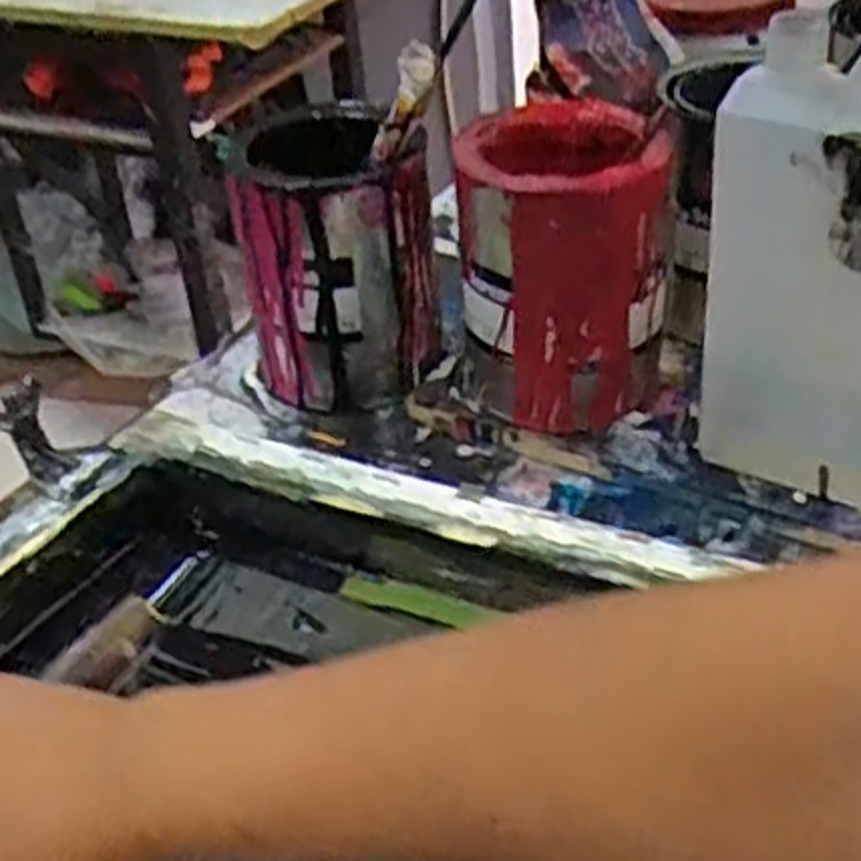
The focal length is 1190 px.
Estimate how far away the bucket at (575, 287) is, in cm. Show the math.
Opposite edges: (560, 100), (573, 434)
True span ≈ 17.7 cm
Apparent span = sqrt((573 - 560)^2 + (434 - 100)^2) = 334 px
Depth = focal length * true span / apparent span = 1190 * 17.7 / 334 = 63.1 cm
